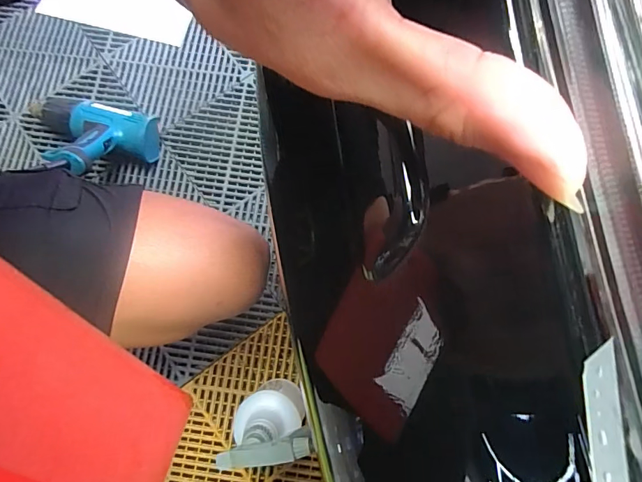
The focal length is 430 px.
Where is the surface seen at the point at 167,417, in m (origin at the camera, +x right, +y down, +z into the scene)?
(-0.053, 0.061, 0.147)

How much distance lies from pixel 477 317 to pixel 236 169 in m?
0.62

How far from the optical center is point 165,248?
16.33 inches

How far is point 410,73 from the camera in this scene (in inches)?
3.56

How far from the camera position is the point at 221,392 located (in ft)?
2.27

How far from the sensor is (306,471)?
664 mm

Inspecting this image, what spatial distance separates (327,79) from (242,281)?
354 millimetres

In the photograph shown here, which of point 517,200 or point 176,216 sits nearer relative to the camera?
point 517,200

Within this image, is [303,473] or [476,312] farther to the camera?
[303,473]

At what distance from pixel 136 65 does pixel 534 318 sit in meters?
0.84

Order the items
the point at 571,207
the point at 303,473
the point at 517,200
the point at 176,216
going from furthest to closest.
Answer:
the point at 303,473 > the point at 176,216 > the point at 517,200 > the point at 571,207

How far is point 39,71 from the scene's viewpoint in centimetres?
81.7

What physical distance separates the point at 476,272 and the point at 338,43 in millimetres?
169

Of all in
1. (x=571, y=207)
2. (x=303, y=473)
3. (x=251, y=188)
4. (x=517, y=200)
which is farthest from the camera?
(x=251, y=188)

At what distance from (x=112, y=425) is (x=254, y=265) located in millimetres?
319

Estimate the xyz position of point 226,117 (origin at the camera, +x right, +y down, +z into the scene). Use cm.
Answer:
(-17.6, -22.9, 79.3)

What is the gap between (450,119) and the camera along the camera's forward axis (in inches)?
3.57

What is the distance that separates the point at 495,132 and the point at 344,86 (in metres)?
0.04

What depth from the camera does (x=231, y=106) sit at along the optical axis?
79.8 cm

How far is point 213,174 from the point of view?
0.77 m

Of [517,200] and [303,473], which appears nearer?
[517,200]

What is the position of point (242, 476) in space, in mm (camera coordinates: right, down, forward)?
(-122, 366, 664)

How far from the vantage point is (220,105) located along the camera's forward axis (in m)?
0.80
